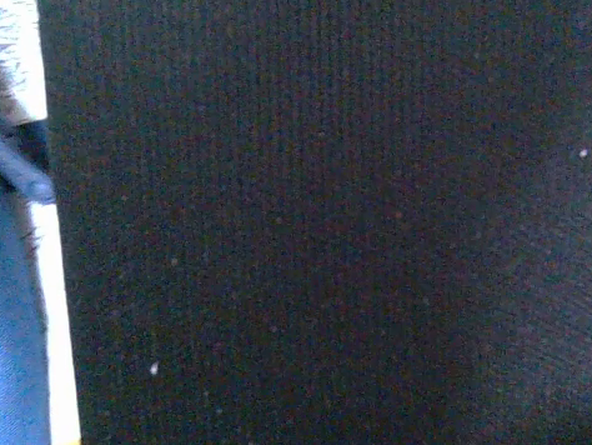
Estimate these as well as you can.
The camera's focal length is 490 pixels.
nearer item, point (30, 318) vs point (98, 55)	Point (98, 55)
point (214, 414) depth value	6 centimetres
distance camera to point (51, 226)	19 centimetres
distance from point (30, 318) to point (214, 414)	17 centimetres
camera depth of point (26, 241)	20 centimetres
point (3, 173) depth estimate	19 centimetres
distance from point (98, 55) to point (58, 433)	20 centimetres
